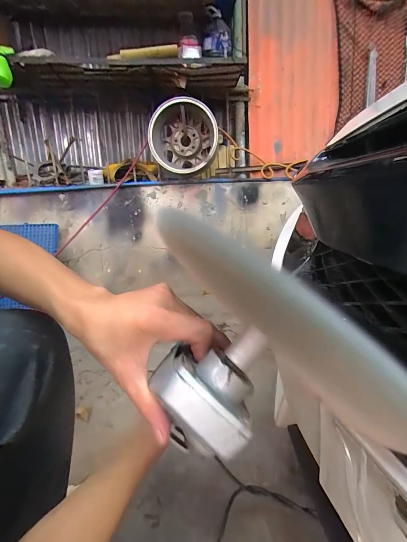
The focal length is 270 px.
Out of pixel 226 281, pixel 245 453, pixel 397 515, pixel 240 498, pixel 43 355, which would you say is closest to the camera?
pixel 226 281

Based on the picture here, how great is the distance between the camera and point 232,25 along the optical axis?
1199 mm

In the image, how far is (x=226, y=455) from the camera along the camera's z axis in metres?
0.18

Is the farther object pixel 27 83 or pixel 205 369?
pixel 27 83

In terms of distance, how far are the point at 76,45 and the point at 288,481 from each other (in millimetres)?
1924

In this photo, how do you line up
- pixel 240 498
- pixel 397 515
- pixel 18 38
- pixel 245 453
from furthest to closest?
pixel 18 38, pixel 245 453, pixel 240 498, pixel 397 515

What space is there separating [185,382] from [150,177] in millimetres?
1479

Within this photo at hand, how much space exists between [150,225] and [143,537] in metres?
1.24

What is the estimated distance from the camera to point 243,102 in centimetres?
148.0

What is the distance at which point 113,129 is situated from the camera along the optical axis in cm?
153.3

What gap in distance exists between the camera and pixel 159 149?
148.0 centimetres

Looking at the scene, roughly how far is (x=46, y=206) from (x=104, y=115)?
0.59 metres

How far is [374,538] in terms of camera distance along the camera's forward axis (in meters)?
0.21

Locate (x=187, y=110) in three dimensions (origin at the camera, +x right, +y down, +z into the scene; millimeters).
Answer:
(-79, -800, 1365)

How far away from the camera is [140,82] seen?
4.386 feet

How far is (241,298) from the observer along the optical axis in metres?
0.16

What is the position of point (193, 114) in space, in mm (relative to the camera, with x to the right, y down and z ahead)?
(-50, -783, 1366)

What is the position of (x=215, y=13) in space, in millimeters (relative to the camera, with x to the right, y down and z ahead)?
(55, -1192, 1267)

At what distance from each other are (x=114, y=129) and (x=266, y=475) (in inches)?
66.14

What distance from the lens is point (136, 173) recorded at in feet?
4.89

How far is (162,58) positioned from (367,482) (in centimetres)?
146.0

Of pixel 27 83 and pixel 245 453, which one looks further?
pixel 27 83

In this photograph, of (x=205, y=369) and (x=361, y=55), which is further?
(x=361, y=55)
